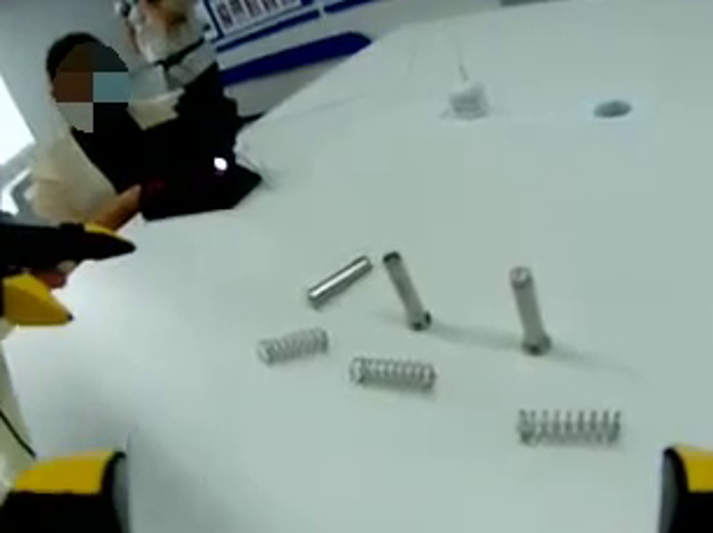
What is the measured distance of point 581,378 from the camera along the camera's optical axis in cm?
23.8

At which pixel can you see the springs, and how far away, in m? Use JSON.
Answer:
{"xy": [394, 373], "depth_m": 0.290}

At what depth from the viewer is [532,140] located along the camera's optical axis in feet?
1.480

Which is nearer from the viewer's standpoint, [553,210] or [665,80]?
[553,210]

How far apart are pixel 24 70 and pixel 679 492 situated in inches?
186.39

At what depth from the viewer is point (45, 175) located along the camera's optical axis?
965mm

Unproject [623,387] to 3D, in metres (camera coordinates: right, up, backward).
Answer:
(0.136, -0.066, -0.221)

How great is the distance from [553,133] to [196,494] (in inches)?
17.39

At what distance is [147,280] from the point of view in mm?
558

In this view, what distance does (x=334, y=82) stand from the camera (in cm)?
93.4

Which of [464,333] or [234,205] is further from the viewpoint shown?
[234,205]

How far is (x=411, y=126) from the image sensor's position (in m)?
0.597

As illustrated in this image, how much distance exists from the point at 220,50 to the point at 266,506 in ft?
12.882

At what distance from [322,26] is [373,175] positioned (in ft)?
8.825

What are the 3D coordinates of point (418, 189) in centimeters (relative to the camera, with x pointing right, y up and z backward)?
(5.9, 7.4, -46.4)

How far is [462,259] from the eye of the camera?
357mm

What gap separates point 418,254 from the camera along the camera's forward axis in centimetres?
38.5
